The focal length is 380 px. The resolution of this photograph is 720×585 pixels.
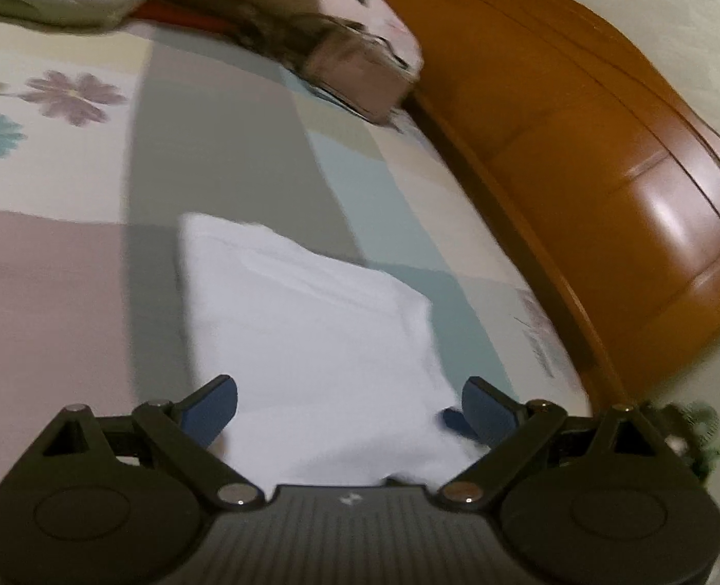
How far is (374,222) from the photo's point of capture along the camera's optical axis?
472 millimetres

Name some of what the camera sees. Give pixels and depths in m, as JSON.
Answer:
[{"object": "wooden headboard", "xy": [606, 160], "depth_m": 0.687}, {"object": "bed", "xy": [36, 273], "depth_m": 0.168}]

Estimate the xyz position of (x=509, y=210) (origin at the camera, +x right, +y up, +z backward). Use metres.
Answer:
(0.331, 0.180, -0.796)

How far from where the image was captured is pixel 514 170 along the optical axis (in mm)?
817

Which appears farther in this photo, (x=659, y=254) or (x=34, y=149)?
(x=659, y=254)

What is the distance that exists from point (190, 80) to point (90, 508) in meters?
0.489

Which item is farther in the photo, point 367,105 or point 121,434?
point 367,105

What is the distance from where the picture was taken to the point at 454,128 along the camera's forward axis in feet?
3.058

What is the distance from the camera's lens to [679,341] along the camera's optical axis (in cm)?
54.8

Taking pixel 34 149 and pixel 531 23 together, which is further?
pixel 531 23

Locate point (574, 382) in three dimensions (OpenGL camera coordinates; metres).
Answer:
(0.409, -0.172, -0.637)

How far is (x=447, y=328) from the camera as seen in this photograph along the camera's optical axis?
0.436 metres

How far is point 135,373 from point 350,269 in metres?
0.192

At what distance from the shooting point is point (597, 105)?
28.18 inches

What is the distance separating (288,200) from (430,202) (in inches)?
13.62

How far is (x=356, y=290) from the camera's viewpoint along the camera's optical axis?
0.307m

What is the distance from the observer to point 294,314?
252mm

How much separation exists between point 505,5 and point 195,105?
1.112 meters
